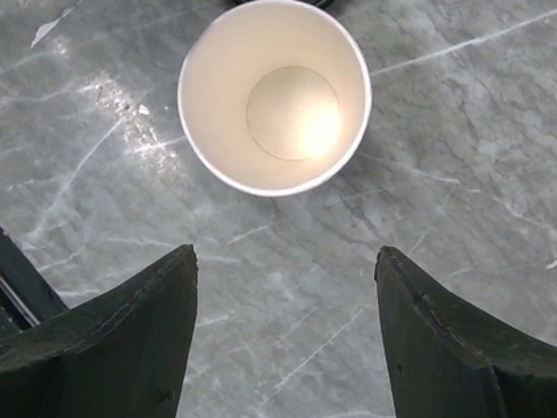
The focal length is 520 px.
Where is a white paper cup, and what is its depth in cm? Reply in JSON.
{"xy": [275, 82], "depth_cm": 33.9}
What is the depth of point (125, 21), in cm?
34.9
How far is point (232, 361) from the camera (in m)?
0.363
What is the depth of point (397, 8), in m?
0.336
